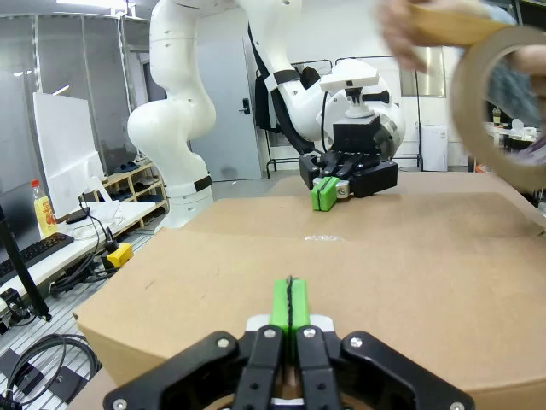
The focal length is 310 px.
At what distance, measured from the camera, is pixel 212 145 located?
409.2 centimetres

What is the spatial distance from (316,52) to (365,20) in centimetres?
78.3

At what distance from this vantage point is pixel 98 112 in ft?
9.04

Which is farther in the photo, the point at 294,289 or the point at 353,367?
the point at 294,289

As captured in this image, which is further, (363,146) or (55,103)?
(55,103)

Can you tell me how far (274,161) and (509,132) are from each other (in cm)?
305.0

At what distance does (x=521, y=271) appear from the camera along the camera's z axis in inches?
6.05

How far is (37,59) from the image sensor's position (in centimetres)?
192.7

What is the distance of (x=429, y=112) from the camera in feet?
11.23

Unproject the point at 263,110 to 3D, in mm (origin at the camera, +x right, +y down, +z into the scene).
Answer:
(-124, -1281, 3713)

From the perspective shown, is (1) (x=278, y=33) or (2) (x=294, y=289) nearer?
(2) (x=294, y=289)

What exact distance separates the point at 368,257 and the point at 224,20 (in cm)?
404.5

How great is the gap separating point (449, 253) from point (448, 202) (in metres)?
0.11

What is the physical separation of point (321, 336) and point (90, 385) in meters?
0.27

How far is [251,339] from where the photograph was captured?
10.2cm

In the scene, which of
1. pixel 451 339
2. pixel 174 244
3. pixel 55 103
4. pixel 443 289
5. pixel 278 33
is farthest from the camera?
pixel 55 103

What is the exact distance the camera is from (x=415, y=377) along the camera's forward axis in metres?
0.07

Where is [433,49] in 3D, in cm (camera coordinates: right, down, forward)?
(202.8, -204.2, 308.3)

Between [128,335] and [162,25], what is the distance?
63.2 centimetres

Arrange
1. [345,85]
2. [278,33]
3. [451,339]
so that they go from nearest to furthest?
[451,339], [345,85], [278,33]

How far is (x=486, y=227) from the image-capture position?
21.9 centimetres

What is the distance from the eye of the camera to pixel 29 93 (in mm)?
1933

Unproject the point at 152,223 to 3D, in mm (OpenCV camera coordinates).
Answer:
(-1291, 121, 3087)
